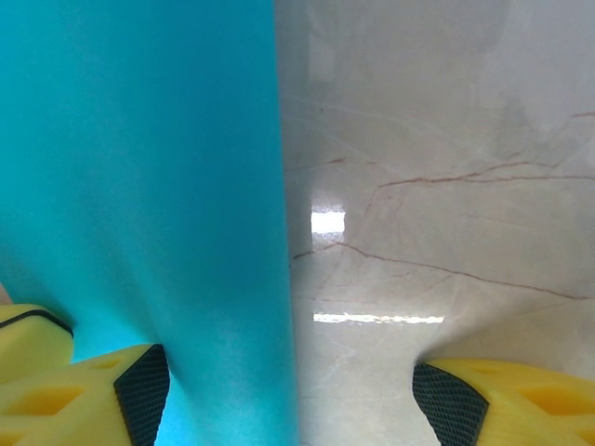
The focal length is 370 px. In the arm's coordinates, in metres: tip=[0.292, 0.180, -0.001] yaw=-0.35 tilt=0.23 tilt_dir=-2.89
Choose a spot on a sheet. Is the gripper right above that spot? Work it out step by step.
Sheet: at (140, 186)
Going straight down, the gripper lands at: (298, 362)
Offset right in the picture ≈ -0.030 m
Offset up in the picture ≈ 0.049 m
Picture right, in the arm's axes = (cos(yaw), sin(yaw)) = (cos(-0.35), sin(-0.35)) = (0.939, -0.343)
Picture up, in the arm's axes = (-sin(yaw), cos(yaw)) = (0.343, 0.939)
Move = offset right * picture right + offset up * picture up = -0.030 * (0.939, -0.343) + 0.049 * (0.343, 0.939) = (-0.011, 0.056) m
New position = tip + move = (0.292, 0.180) + (-0.011, 0.056) = (0.281, 0.236) m
Distance to move = sqrt((-0.011)^2 + 0.056^2) = 0.057 m
Lined up (within 0.02 m)? 0.057 >= 0.02, so no
